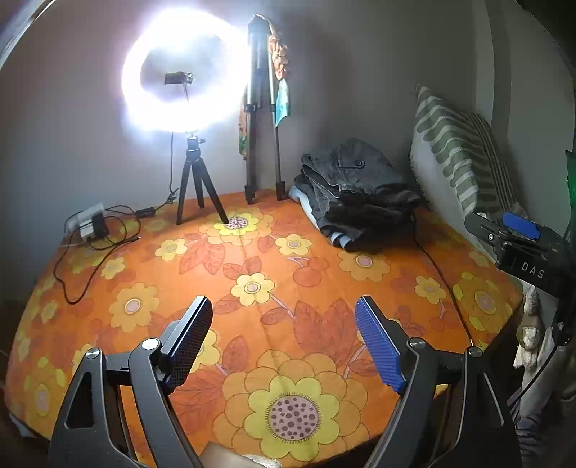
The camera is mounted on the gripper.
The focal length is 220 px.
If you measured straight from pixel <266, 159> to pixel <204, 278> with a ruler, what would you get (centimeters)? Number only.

39.7

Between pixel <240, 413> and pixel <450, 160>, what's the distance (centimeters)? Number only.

81.6

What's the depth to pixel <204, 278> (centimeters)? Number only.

35.5

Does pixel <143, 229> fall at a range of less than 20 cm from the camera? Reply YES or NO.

NO

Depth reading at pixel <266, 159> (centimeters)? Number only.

60.8

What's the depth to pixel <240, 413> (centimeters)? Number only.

18.0

